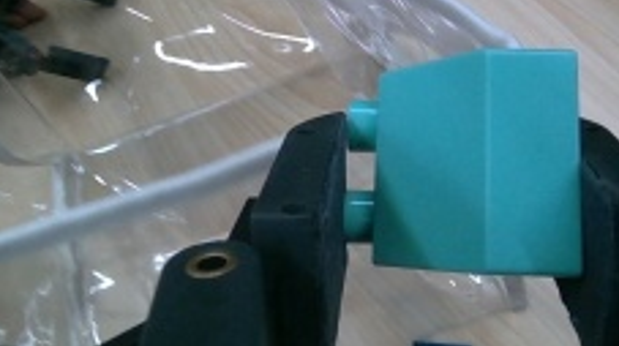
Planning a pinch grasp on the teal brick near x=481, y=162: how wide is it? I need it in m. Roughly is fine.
roughly 0.03 metres

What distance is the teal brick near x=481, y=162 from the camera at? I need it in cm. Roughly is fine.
roughly 9 centimetres

